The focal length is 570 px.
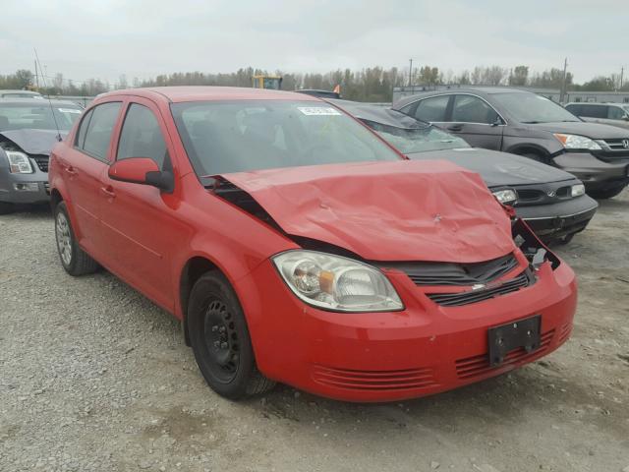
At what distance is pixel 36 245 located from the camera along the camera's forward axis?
19.8 feet

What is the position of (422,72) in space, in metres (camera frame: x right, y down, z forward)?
(14.47, -22.01, 77.06)

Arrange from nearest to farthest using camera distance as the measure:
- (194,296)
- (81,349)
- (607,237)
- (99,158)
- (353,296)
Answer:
(353,296) < (194,296) < (81,349) < (99,158) < (607,237)

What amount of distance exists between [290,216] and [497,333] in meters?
1.04

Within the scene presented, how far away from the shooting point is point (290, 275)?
7.95ft

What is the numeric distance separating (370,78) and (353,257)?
7473 cm

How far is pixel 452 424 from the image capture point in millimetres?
2709

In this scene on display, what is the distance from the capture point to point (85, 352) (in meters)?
3.48

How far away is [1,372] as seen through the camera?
3.23 metres

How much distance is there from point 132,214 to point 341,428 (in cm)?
184

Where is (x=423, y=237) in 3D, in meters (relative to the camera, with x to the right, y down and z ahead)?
(0.50, 0.01, 2.63)

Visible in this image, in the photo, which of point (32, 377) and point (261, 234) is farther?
point (32, 377)

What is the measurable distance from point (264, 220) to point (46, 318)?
2.22 m

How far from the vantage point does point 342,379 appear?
238 centimetres

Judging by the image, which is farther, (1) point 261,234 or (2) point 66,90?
(2) point 66,90

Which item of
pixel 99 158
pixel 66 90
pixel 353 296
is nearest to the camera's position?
pixel 353 296

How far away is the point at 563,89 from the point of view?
55969 millimetres

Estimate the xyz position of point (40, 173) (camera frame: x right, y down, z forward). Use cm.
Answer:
(-353, -80, 739)

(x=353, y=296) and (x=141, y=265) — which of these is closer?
(x=353, y=296)

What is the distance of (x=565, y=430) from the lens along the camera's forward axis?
2656mm

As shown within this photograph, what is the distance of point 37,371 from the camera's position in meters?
3.24

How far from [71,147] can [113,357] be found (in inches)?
86.1

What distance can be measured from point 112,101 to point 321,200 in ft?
7.76
